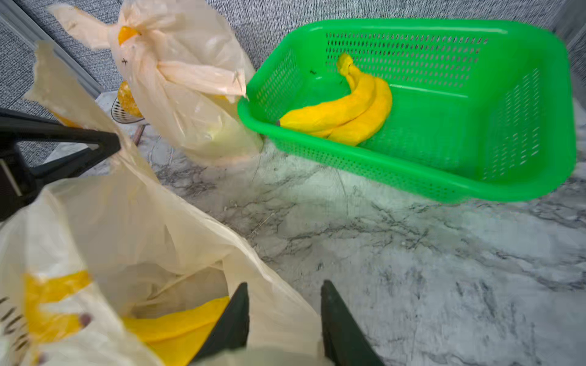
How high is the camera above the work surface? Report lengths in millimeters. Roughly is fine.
about 292 mm
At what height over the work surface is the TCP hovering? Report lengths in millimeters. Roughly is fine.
about 187 mm
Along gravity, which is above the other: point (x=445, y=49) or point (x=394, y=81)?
point (x=445, y=49)
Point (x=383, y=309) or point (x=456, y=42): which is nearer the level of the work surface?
point (x=383, y=309)
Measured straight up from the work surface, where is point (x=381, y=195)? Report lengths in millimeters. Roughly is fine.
about 0 mm
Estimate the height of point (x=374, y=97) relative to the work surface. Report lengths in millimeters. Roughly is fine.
about 54 mm
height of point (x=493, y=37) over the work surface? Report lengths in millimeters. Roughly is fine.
about 94 mm
